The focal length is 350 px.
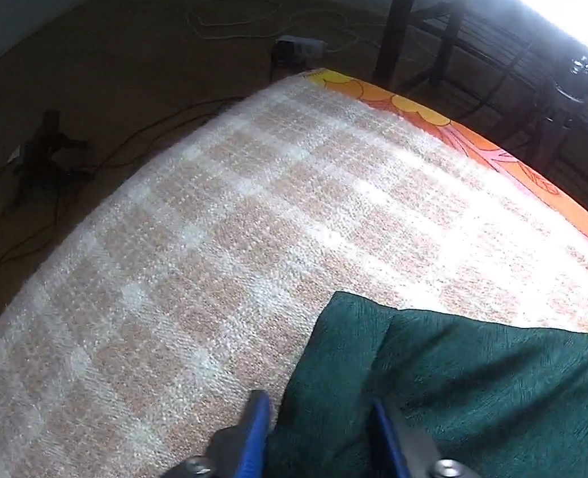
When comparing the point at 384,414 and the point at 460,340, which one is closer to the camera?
the point at 384,414

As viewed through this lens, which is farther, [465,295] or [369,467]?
[465,295]

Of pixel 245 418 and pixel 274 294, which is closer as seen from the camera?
pixel 245 418

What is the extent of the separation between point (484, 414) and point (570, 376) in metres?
0.05

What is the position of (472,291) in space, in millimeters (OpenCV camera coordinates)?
(77, 21, 134)

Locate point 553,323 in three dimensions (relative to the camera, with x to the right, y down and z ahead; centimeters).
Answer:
(12.1, 3.4, 12.4)

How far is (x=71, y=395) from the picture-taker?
4.37 inches

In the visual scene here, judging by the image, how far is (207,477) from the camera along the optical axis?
6.8 centimetres

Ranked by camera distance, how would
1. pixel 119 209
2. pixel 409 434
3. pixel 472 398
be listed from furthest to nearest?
pixel 119 209
pixel 472 398
pixel 409 434

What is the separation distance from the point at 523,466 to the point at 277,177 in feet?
0.56

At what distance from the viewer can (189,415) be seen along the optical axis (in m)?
0.11

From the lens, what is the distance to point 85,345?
0.404 ft

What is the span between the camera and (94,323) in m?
0.13

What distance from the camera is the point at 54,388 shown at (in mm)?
112

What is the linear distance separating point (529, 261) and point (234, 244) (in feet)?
0.47

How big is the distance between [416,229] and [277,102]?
0.12 metres

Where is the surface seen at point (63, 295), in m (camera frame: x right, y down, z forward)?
(-0.111, 0.021, 0.137)

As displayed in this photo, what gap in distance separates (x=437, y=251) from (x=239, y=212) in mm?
91

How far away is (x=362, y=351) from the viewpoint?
0.12m

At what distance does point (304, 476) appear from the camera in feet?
0.31

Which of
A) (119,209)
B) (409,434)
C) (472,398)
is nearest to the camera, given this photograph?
(409,434)

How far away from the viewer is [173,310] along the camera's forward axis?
0.13m

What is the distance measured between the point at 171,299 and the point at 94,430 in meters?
0.06
